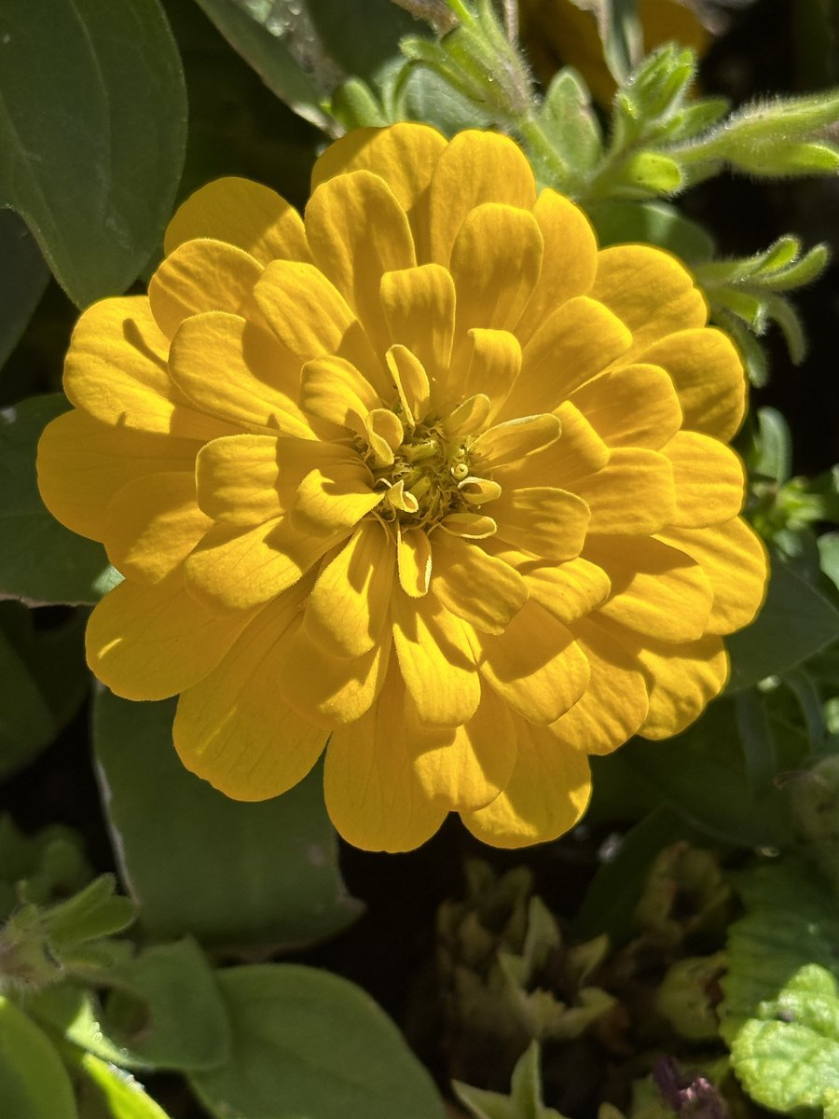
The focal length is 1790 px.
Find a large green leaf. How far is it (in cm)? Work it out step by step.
Pixel: (214, 843)
Edges: (94, 739), (329, 934)
Size in the image = sqrt((329 - 94)^2 + (934 - 739)^2) = 305 px
Real size ≈ 4.0 cm
Distance = focal length * real size / size in the image = 1790 * 4.0 / 305 = 23.5 cm
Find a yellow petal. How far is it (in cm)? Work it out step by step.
Pixel: (248, 717)
Edges: (235, 798), (270, 603)
Size in the image = sqrt((270 - 235)^2 + (798 - 603)^2) = 198 px
Real size ≈ 2.1 cm
Distance = focal length * real size / size in the image = 1790 * 2.1 / 198 = 19.0 cm
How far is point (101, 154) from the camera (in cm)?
20.6
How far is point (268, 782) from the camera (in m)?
0.189
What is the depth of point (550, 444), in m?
0.187
